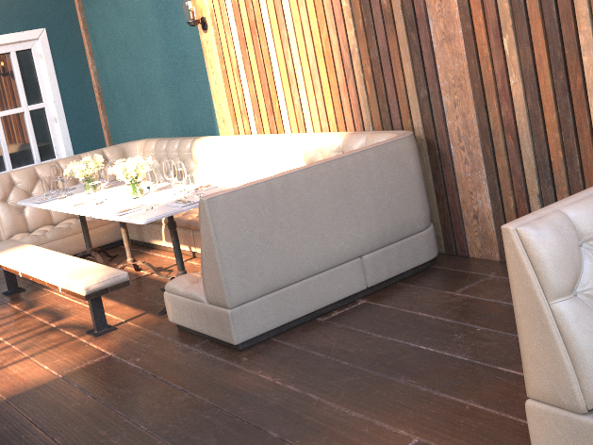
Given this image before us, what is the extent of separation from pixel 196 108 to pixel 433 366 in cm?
448

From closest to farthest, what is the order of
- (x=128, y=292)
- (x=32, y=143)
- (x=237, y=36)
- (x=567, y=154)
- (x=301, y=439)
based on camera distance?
1. (x=301, y=439)
2. (x=567, y=154)
3. (x=128, y=292)
4. (x=237, y=36)
5. (x=32, y=143)

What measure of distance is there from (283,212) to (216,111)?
299 cm

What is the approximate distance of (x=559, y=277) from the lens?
2715 mm

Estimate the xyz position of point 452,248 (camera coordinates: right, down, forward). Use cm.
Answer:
(101, 16, 552)

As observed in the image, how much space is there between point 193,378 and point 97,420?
529 millimetres

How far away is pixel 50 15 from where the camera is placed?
902 centimetres

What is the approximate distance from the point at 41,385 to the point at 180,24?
4.03 meters

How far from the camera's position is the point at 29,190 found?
7739mm

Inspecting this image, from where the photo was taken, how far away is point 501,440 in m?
3.20

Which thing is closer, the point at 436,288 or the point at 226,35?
the point at 436,288

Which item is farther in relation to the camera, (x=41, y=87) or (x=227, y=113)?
(x=41, y=87)

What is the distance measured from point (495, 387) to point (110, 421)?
5.75ft

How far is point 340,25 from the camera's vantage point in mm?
5729

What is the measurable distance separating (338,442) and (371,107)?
9.44 ft

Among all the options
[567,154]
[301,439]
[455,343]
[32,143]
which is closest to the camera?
[301,439]

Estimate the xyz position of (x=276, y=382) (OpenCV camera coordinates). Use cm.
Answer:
(-10, 76, 408)

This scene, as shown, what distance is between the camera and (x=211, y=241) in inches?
173

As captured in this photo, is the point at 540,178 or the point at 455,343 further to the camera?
the point at 540,178

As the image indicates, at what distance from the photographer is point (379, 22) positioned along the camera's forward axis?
5.42 meters

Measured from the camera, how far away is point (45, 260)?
19.0ft

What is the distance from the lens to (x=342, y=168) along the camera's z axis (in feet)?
15.9

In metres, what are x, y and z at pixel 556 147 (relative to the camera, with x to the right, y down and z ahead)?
(1.42, -0.41, 4.64)
